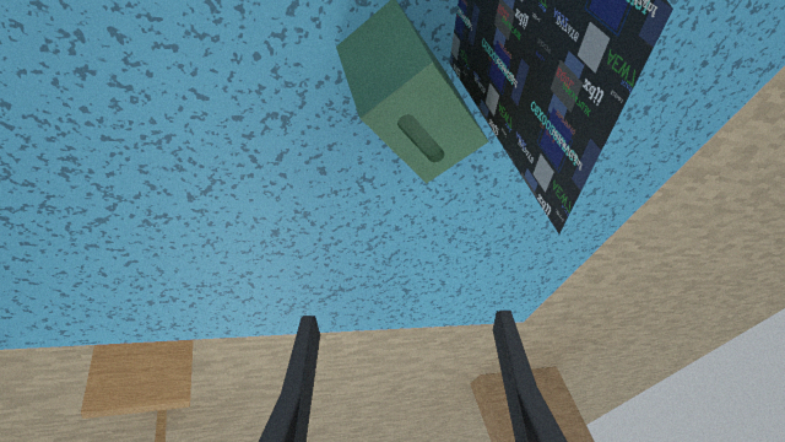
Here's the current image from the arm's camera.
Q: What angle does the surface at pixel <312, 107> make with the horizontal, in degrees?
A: 0
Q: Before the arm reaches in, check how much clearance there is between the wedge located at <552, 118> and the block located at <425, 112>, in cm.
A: 0.5
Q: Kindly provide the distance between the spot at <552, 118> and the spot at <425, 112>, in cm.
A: 6.4
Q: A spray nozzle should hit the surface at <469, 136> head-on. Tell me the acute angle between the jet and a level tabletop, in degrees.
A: 90
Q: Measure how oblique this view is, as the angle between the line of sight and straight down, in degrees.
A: 51
